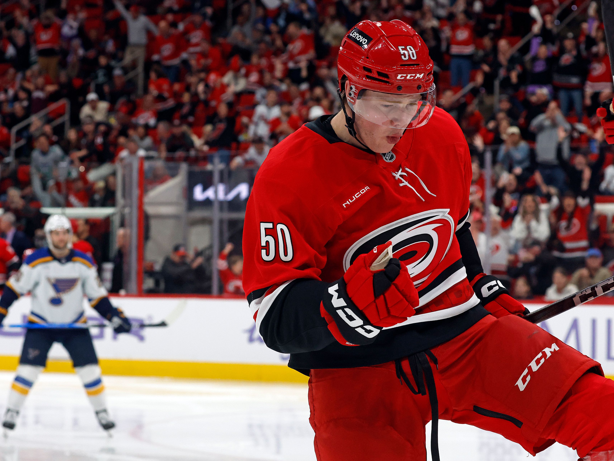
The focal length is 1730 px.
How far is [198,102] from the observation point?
68.6 ft

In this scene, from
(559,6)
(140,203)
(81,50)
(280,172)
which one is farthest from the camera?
(81,50)

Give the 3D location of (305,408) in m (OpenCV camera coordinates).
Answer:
(-0.01, 1.24, 12.09)

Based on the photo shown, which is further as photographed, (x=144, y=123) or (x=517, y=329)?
(x=144, y=123)

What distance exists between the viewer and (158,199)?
46.1ft

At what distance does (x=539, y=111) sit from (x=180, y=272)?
12.1 feet

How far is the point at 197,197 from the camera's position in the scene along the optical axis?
44.8ft

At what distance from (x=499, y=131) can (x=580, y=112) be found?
3.96ft

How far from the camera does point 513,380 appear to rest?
12.2 ft

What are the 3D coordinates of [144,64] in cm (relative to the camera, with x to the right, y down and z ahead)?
(-226, -230, 2410)

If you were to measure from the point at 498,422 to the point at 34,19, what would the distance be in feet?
75.2

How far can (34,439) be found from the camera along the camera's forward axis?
10.4 m

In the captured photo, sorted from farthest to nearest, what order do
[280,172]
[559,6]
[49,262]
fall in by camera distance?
[559,6], [49,262], [280,172]

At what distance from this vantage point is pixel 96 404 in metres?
10.8

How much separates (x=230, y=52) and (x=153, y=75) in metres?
1.07

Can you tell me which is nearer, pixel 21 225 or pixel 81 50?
pixel 21 225

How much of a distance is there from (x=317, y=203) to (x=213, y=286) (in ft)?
35.3

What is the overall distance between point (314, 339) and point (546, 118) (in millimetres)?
11350

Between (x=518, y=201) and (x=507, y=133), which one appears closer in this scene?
(x=518, y=201)

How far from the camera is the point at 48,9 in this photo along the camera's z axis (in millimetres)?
25799

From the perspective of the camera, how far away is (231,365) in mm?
14881

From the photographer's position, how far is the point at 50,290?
1153 cm

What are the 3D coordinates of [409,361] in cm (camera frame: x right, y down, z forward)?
(23, 29, 388)
